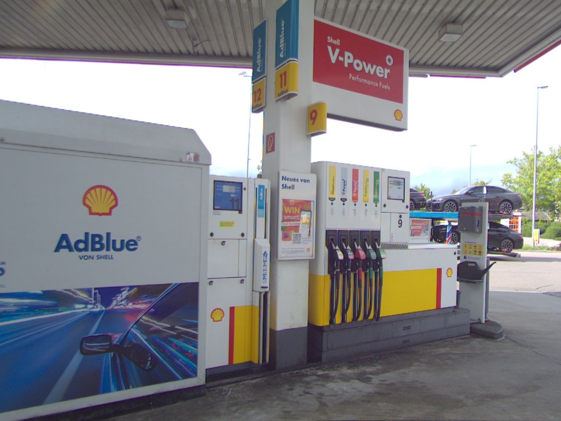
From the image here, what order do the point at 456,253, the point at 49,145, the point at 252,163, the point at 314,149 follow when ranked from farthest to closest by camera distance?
1. the point at 456,253
2. the point at 314,149
3. the point at 252,163
4. the point at 49,145

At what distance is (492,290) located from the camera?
392 inches

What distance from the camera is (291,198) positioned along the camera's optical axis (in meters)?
4.27

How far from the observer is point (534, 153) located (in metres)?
70.0

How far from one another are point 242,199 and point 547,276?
42.7ft

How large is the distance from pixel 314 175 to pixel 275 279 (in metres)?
1.16

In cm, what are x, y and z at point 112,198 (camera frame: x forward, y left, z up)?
(326, 130, 9)

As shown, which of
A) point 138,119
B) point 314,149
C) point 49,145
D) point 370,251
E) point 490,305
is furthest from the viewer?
point 490,305

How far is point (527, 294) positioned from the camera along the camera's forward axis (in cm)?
942

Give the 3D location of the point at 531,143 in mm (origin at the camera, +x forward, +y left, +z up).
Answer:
(68934, -43094, 11103)

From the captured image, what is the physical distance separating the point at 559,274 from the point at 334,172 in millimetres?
12982

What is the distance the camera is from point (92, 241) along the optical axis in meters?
3.18

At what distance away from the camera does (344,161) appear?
4556 mm

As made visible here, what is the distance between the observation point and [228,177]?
3.93 meters

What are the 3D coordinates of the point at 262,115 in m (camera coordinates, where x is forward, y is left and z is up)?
(4.47, 0.19, 0.98)

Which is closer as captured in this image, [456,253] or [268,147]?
[268,147]

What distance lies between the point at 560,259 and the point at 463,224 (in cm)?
1806

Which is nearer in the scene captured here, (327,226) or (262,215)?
(262,215)

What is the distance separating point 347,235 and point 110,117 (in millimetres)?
2587

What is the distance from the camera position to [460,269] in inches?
238

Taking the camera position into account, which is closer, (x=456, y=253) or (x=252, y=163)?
(x=252, y=163)

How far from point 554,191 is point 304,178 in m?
65.5

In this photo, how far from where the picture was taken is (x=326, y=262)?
442 cm
